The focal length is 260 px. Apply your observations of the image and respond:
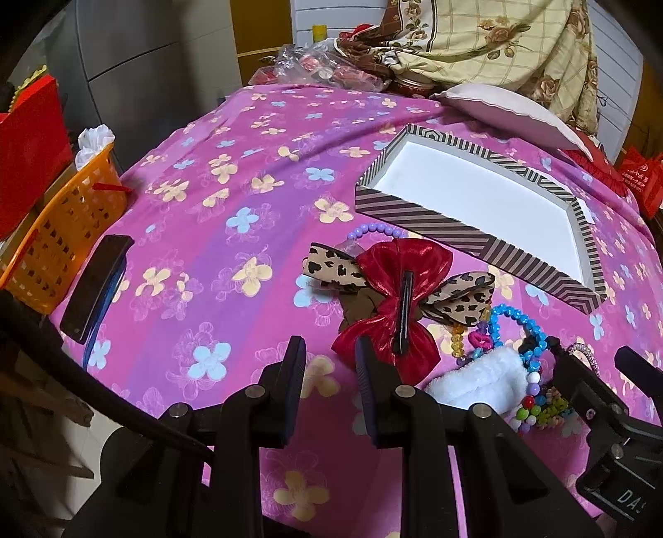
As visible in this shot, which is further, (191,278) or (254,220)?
(254,220)

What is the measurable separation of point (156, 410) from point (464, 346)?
0.874 ft

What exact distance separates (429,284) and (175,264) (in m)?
0.25

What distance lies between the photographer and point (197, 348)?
191mm

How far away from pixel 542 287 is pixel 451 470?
266 mm

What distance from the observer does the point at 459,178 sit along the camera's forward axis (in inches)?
12.66

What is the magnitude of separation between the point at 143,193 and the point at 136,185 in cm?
5.7

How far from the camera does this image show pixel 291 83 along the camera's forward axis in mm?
643

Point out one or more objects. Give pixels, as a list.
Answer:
- orange basket (62, 240)
- dark phone-like slab (95, 290)

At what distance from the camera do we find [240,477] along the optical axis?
43 millimetres

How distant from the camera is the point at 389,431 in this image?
0.07 m

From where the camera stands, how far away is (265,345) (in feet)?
0.64

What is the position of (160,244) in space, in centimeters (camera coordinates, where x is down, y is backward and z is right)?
(-4.2, -26.2, -21.2)

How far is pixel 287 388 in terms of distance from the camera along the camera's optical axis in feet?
0.27

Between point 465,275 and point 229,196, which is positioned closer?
point 465,275

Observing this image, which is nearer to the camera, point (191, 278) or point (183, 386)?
point (183, 386)

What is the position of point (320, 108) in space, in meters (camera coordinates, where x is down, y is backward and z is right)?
(-0.399, -0.504, -0.026)

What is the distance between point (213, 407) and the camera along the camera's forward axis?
0.07 m
